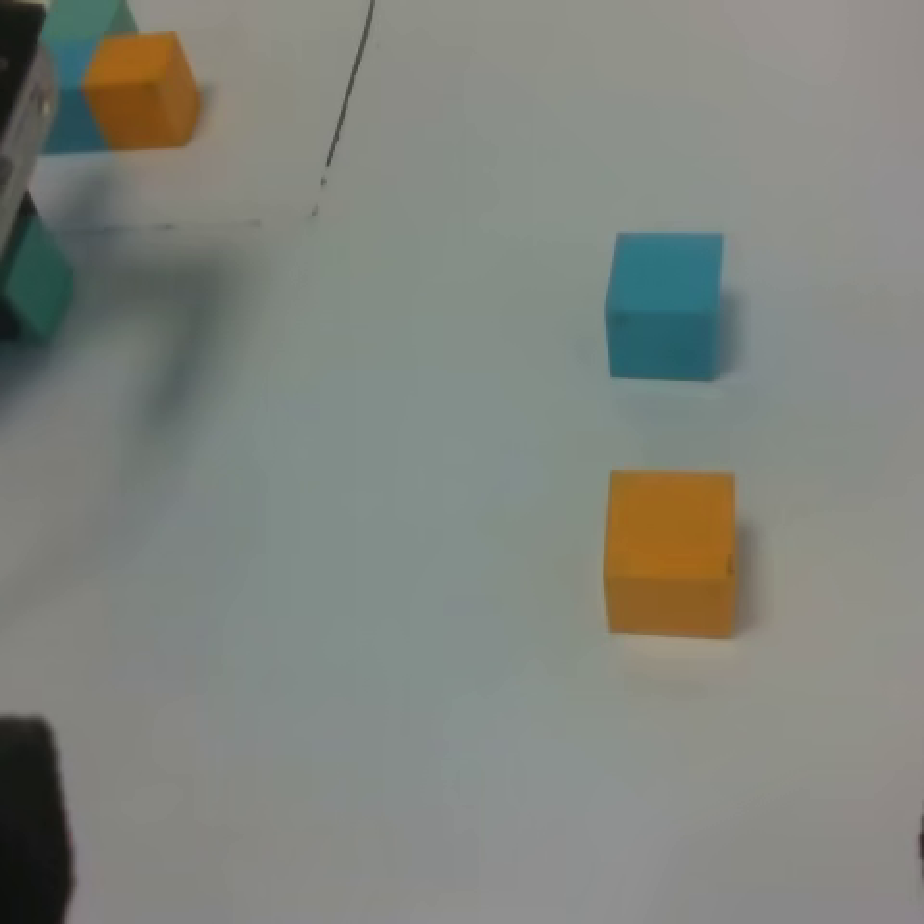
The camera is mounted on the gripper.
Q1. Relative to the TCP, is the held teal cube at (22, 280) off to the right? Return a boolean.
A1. false

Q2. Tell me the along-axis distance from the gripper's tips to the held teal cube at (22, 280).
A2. The held teal cube at (22, 280) is 365 millimeters ahead.

